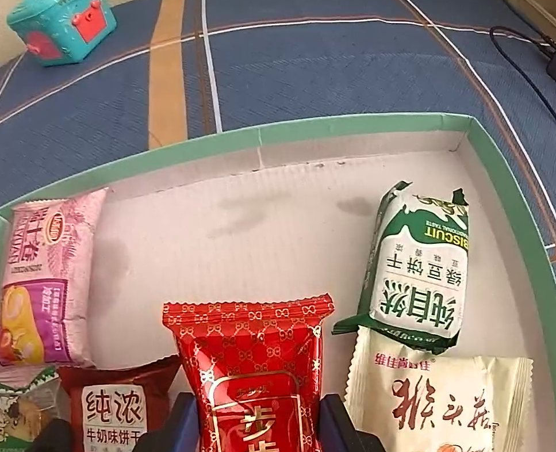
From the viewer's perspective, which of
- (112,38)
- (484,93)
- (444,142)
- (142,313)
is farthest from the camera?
(112,38)

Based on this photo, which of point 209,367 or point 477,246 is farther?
point 477,246

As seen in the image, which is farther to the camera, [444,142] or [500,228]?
[444,142]

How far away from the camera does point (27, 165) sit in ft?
0.71

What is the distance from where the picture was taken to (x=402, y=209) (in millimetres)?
145

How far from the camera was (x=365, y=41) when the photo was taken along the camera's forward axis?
9.74 inches

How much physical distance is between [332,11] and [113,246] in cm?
26.5

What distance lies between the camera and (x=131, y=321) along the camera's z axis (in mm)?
156

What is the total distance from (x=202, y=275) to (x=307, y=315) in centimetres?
6.8

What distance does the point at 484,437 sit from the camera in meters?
0.11

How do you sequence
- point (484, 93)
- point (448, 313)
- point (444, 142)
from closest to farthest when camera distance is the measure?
point (448, 313) → point (444, 142) → point (484, 93)

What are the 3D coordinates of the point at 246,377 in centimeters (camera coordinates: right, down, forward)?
(-1.0, 4.9, 10.7)

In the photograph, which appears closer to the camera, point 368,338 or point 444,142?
point 368,338

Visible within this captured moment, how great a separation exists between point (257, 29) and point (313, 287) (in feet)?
0.71

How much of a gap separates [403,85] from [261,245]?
6.05 inches

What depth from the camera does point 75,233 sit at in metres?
0.15

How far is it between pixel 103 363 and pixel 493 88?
1.046 ft

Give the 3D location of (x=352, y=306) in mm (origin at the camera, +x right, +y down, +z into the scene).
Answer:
(34, 35, 154)

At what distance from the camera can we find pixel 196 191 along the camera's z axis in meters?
0.19

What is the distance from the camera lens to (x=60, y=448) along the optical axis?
0.10 metres

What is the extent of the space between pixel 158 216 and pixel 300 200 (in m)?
0.07

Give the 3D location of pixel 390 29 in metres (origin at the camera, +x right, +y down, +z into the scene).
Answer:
(0.095, -0.172, 0.258)

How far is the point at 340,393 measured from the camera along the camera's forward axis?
136 mm
